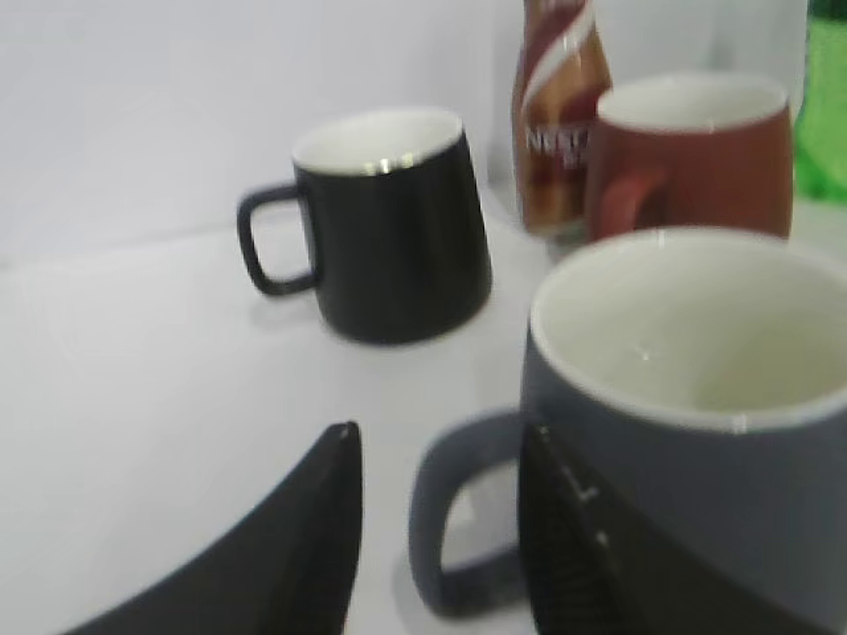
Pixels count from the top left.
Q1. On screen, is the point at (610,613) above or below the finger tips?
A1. In the image, the point at (610,613) is below the finger tips.

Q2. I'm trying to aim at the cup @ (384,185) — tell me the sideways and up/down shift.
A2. 20 mm left and 22 mm up, roughly.

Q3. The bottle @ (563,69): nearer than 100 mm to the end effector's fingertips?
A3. no

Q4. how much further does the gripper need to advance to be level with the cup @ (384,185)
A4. The cup @ (384,185) is 169 mm ahead.

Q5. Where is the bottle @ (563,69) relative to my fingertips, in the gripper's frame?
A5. Move 66 mm right, 64 mm up and 251 mm forward.

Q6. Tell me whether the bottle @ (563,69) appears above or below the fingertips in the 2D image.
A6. In the 2D image, the bottle @ (563,69) is above the fingertips.

